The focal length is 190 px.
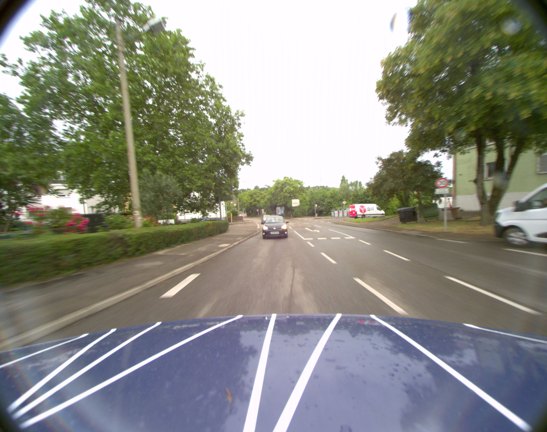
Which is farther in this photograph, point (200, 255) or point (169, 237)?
point (169, 237)

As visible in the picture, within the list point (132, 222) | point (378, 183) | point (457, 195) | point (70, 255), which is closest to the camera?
point (70, 255)

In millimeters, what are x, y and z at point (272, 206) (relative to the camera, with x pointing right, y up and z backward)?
(-580, 4167, -66785)

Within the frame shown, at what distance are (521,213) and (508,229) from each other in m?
0.92

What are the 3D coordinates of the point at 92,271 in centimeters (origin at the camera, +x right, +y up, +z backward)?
(-552, -161, -584)

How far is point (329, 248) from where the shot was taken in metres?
8.65

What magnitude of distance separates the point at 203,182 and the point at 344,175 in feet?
210

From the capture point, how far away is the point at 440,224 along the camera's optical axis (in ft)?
45.9

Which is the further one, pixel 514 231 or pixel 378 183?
pixel 378 183

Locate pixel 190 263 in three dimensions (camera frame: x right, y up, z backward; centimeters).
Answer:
(-296, -158, -675)

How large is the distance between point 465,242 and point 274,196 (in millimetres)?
48359

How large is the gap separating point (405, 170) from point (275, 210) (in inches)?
2006

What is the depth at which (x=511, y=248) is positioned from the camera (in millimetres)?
6962

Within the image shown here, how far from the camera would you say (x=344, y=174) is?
6856cm

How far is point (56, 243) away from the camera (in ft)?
16.7

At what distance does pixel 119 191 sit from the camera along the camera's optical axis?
14802 mm

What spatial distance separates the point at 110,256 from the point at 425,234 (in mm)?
15181

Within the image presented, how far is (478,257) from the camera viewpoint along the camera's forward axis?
20.2 feet

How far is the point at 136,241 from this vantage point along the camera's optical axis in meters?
7.01

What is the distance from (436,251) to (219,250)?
894 cm

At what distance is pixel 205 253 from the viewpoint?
28.1 ft

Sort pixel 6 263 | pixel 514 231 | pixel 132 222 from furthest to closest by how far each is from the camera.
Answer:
pixel 132 222
pixel 514 231
pixel 6 263

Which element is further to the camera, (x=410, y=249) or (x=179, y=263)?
(x=410, y=249)
